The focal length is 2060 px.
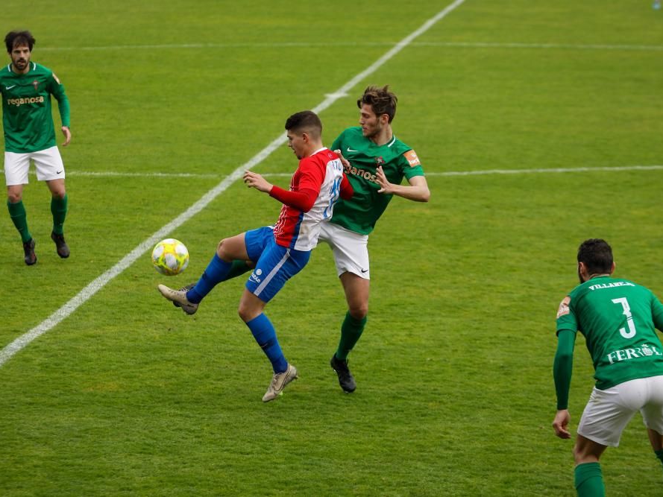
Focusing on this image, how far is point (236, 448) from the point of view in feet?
43.5

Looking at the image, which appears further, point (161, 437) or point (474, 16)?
point (474, 16)

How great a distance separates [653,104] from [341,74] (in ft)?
22.5

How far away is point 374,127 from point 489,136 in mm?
17022

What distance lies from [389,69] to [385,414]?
88.8 feet

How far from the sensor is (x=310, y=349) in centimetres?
1691

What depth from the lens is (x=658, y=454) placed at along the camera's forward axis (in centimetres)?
1150

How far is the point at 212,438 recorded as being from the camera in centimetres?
1350

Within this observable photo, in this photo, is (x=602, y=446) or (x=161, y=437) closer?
(x=602, y=446)

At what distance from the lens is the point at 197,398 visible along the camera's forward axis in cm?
1478

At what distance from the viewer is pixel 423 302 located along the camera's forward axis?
63.0ft

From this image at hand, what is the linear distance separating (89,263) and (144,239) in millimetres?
1520

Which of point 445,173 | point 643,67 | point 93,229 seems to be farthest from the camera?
point 643,67

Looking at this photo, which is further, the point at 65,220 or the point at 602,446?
the point at 65,220

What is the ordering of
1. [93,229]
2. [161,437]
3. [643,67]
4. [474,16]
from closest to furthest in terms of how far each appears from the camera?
1. [161,437]
2. [93,229]
3. [643,67]
4. [474,16]

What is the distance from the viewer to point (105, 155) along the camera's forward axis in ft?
95.0

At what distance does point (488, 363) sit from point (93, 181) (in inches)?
442

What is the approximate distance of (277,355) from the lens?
14.5 metres

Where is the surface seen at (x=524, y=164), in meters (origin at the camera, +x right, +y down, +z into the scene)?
(2.70, -1.18, 28.81)

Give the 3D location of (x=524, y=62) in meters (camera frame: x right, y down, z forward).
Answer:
(4.01, -3.85, 42.83)

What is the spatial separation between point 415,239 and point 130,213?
342 centimetres

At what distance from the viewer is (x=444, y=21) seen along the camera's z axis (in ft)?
175

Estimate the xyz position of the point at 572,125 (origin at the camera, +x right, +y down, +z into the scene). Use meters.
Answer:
(3.86, -1.97, 33.05)
